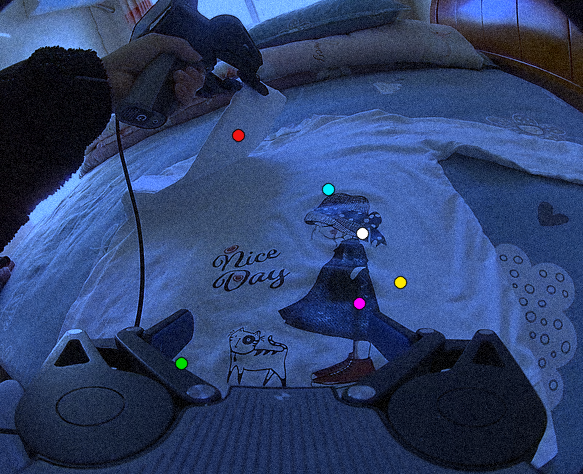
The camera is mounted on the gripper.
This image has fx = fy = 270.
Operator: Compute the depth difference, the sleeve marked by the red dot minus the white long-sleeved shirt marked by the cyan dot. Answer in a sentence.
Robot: The sleeve marked by the red dot is farther by 8.5 cm.
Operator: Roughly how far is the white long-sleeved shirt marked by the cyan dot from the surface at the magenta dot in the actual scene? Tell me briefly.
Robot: Roughly 14.3 cm.
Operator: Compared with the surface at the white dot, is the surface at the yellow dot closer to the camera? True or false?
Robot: true
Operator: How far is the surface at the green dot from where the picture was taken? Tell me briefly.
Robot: About 18.4 cm from the camera.
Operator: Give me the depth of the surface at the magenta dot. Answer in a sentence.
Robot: Its depth is about 17.6 cm.
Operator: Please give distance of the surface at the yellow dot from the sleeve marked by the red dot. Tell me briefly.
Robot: Around 30.2 cm, point to point.
